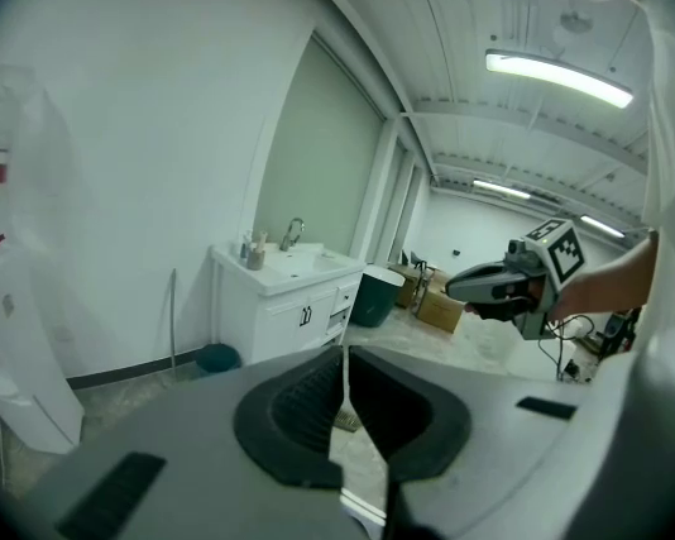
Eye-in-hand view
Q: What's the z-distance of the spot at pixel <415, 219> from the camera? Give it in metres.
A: Around 4.15 m.
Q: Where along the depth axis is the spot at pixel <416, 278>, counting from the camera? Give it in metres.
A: Around 2.88 m.
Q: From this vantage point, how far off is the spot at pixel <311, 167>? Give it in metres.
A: Around 1.52 m.
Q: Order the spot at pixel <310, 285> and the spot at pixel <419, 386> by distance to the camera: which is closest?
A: The spot at pixel <419, 386>.
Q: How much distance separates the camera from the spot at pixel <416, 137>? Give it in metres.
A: Around 2.72 m.
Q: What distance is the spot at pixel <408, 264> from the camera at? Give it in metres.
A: Around 3.94 m.
